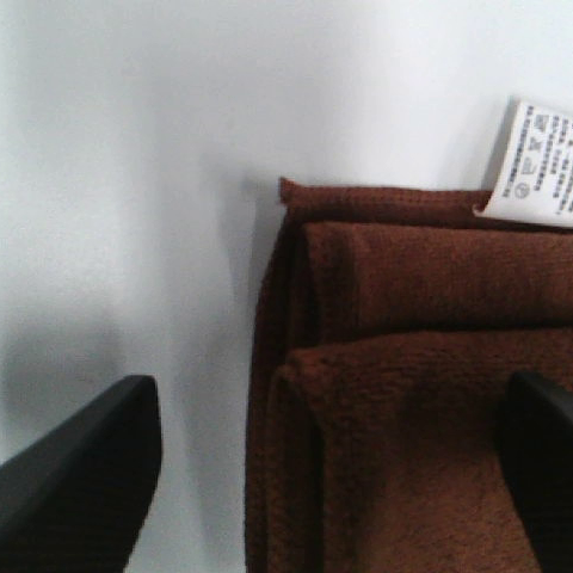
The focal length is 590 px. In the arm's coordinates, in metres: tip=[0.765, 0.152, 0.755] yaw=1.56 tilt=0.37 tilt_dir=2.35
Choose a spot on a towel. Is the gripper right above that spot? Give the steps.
Towel: at (478, 394)
Where the gripper would land: (330, 415)
Error right in the image ≈ 0.028 m
Error up in the image ≈ 0.005 m
Image right, in the arm's axes = (cos(yaw), sin(yaw)) = (cos(1.56), sin(1.56)) = (0.011, 1.000)
Image up, in the arm's axes = (-sin(yaw), cos(yaw)) = (-1.000, 0.011)
Move = error right × image right + error up × image up = 0.028 × (0.011, 1.000) + 0.005 × (-1.000, 0.011) = (-0.005, 0.028) m
New position = tip + move = (0.765, 0.152) + (-0.005, 0.028) = (0.760, 0.180) m
Distance to move = √((-0.005)² + 0.028²) = 0.028 m
Lined up (within 0.02 m)? 0.028 ≥ 0.02, so no
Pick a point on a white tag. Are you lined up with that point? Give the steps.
White tag: at (538, 162)
Where the gripper would land: (330, 415)
Error right in the image ≈ 0.058 m
Error up in the image ≈ 0.054 m
Image right, in the arm's axes = (cos(yaw), sin(yaw)) = (cos(1.56), sin(1.56)) = (0.011, 1.000)
Image up, in the arm's axes = (-sin(yaw), cos(yaw)) = (-1.000, 0.011)
Move = error right × image right + error up × image up = 0.058 × (0.011, 1.000) + 0.054 × (-1.000, 0.011) = (-0.053, 0.059) m
New position = tip + move = (0.765, 0.152) + (-0.053, 0.059) = (0.712, 0.211) m
Distance to move = √((-0.053)² + 0.059²) = 0.079 m
Lined up (within 0.02 m)? 0.079 ≥ 0.02, so no
